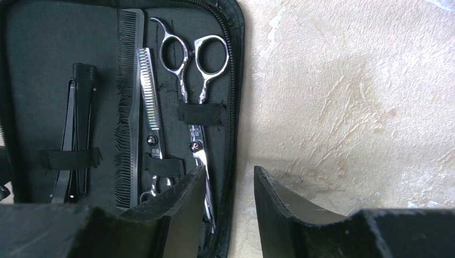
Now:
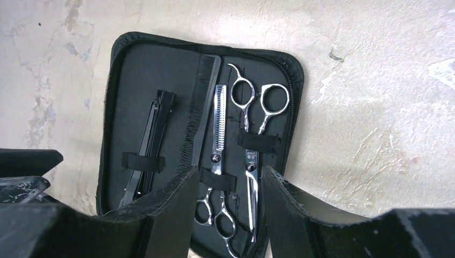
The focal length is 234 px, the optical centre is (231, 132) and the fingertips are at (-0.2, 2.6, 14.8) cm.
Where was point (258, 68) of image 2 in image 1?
[188, 18]
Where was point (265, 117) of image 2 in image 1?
[204, 81]
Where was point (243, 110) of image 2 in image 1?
[178, 77]
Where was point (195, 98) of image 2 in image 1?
[122, 69]
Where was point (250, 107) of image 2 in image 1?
[186, 71]
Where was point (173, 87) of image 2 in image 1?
[89, 58]
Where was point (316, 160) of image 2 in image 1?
[273, 127]
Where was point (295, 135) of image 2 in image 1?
[245, 99]
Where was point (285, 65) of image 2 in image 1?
[218, 8]
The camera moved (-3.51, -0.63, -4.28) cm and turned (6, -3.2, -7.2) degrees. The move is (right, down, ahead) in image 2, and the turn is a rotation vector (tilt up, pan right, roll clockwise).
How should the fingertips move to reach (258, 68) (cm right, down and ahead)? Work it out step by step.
In image 1: (188, 18)
Lens distortion: small
Without the rotation = (188, 18) rotated by (-6, 3.2, 7.2) degrees = (215, 44)
Shift in x = 215 − 258 = -43 px
Pixels from centre = 215 − 231 = -16 px
Depth = (focal length × move right − pixels from centre × move ahead) ÷ shift = (234 × (-3.51) − (-16) × (-4.28)) ÷ (-43) = (-821.34 − 68.48) ÷ (-43) = -889.82 ÷ (-43) = 20.7 cm
Right of the camera = (x − centre x) × depth ÷ focal length = (258 − 231) × 20.7 ÷ 234 = 2.4 cm
Down from the camera = (y − centre y) × depth ÷ focal length = (68 − 132) × 20.7 ÷ 234 = -5.7 cm
From the fingertips = (right, down, depth) − fingertips = (2.4, -5.7, 20.7) − (-0.2, 2.6, 14.8) = (2.6, -8.3, 5.9) cm
Between the fingers? no
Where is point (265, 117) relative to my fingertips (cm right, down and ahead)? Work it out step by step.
In image 1: (204, 81)
Lens distortion: small
Without the rotation = (204, 81) rotated by (-6, 3.2, 7.2) degrees = (222, 104)
Shift in x = 222 − 265 = -43 px
Pixels from centre = 222 − 231 = -9 px
Depth = (focal length × move right − pixels from centre × move ahead) ÷ shift = (234 × (-3.51) − (-9) × (-4.28)) ÷ (-43) = (-821.34 − 38.52) ÷ (-43) = -859.86 ÷ (-43) = 20.0 cm
Right of the camera = (x − centre x) × depth ÷ focal length = (265 − 231) × 20.0 ÷ 234 = 2.9 cm
Down from the camera = (y − centre y) × depth ÷ focal length = (117 − 132) × 20.0 ÷ 234 = -1.3 cm
From the fingertips = (right, down, depth) − fingertips = (2.9, -1.3, 20.0) − (-0.2, 2.6, 14.8) = (3.1, -3.9, 5.2) cm
Between the fingers? no
